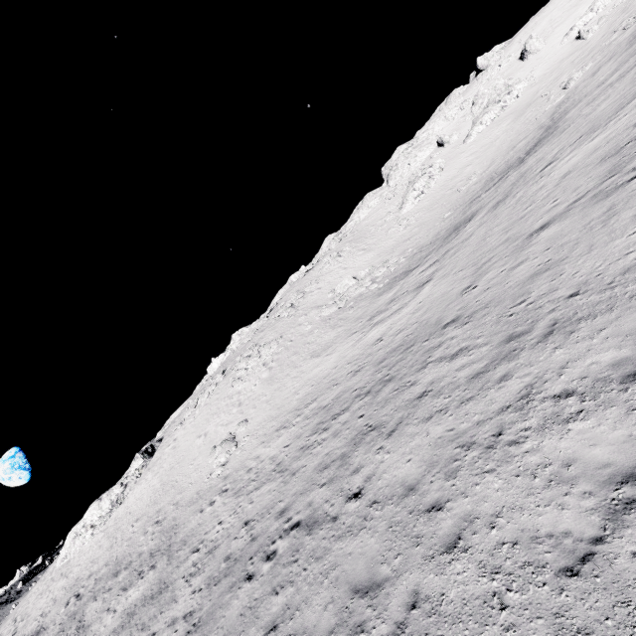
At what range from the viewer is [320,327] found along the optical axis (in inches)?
1289

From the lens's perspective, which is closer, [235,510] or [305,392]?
[235,510]

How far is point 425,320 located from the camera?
56.6ft

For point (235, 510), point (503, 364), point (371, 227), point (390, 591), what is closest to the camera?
point (390, 591)

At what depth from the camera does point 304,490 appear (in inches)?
516

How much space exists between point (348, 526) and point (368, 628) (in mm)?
2913

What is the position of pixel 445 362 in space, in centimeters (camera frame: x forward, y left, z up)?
(1248, -501, -174)

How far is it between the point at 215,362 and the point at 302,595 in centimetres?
5006

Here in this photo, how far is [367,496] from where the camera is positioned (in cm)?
974

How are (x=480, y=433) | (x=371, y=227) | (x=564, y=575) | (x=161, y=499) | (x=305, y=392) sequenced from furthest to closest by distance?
(x=371, y=227), (x=161, y=499), (x=305, y=392), (x=480, y=433), (x=564, y=575)

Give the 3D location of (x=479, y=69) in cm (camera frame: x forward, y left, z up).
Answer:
(6188, -3142, 4844)

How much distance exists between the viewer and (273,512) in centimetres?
1379

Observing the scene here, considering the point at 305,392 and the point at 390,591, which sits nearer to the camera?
the point at 390,591

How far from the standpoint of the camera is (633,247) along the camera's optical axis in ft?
32.0

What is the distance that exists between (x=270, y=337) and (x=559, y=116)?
38455mm

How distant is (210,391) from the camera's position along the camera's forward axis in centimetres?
4100

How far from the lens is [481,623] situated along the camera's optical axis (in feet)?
16.7

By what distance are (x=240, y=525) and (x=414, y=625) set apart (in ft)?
38.8

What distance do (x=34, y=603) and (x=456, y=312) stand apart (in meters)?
49.1

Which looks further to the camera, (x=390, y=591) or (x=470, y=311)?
(x=470, y=311)

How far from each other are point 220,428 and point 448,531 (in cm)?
2746

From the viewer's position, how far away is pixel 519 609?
490cm

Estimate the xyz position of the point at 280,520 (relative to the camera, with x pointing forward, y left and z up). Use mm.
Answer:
(12727, 1491, -8093)
